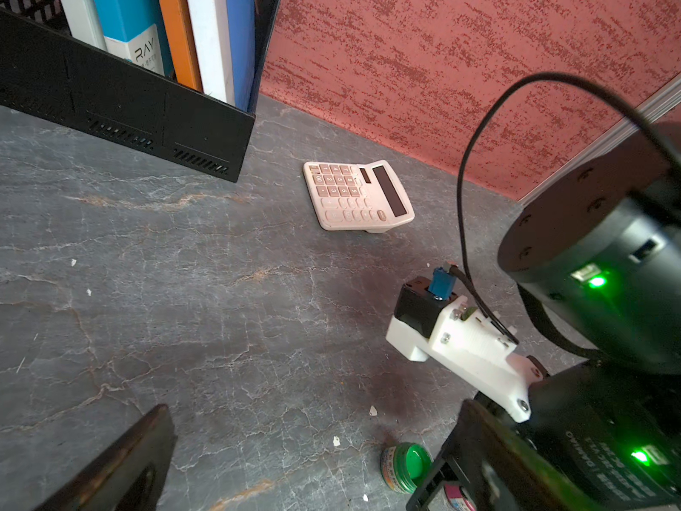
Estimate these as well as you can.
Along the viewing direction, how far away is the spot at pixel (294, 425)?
23.8 centimeters from the camera.

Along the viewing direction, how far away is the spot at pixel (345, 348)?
30.3 centimeters from the camera.

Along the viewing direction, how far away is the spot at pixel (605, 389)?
14.7 centimeters from the camera.

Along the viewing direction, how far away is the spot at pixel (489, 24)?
50.1 centimeters from the camera.

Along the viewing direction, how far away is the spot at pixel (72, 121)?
26.8 centimeters from the camera.

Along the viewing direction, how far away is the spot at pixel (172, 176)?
30.5 centimeters from the camera.

